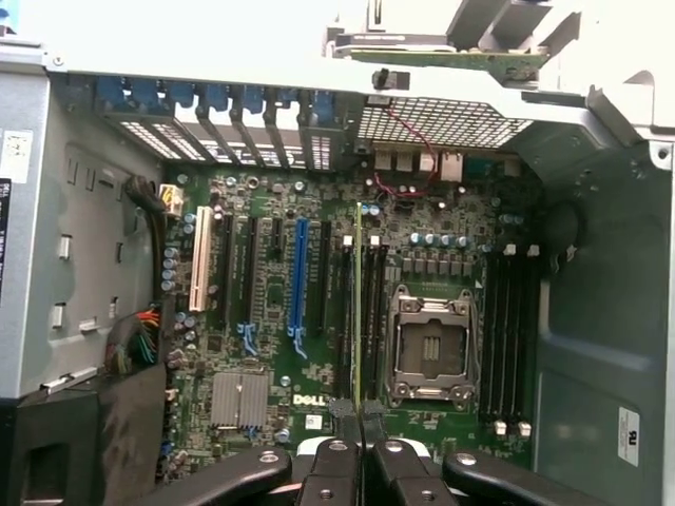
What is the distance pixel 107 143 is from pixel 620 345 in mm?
351

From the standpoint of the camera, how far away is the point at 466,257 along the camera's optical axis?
1.177 feet

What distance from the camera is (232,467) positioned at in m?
0.084

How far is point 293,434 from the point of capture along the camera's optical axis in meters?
0.348

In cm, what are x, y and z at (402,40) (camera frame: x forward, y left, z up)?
(30.2, -4.8, 15.9)

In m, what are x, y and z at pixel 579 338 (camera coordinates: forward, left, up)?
(0.303, -0.179, -0.060)

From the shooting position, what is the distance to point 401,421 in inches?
13.82

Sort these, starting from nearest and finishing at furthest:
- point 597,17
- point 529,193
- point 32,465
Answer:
1. point 32,465
2. point 597,17
3. point 529,193

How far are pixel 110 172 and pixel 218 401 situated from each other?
0.637 ft

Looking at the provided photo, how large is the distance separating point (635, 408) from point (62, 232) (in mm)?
344

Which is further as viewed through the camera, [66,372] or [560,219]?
[560,219]

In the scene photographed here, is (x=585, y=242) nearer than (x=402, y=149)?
Yes

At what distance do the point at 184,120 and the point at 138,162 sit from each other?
78 mm

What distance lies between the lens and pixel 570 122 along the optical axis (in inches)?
9.02

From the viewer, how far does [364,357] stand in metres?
0.350

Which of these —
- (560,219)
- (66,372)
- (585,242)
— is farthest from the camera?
(560,219)

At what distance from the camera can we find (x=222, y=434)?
0.346m

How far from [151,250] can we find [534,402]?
1.141 feet

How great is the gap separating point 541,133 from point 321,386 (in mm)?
255

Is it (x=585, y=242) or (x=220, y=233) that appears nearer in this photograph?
(x=585, y=242)

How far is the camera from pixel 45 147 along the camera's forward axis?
211mm

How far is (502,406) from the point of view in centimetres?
35.0

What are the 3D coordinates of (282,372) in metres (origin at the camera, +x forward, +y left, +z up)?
(0.351, 0.046, -0.097)
